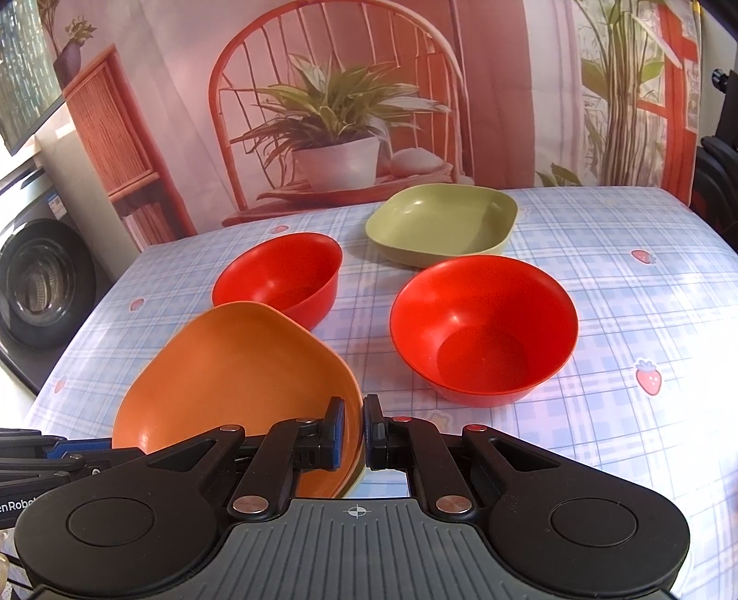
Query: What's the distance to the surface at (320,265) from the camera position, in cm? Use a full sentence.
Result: The depth of the surface at (320,265) is 30.9 centimetres.
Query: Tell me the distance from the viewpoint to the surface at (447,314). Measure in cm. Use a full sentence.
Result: The camera sees the surface at (447,314) at a depth of 24.8 centimetres.
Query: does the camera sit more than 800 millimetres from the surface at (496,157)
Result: no
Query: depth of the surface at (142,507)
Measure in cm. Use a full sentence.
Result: The depth of the surface at (142,507) is 4.9 centimetres.
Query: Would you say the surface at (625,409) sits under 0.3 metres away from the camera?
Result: yes
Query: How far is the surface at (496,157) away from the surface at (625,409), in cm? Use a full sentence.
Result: The surface at (496,157) and the surface at (625,409) are 46.3 centimetres apart.
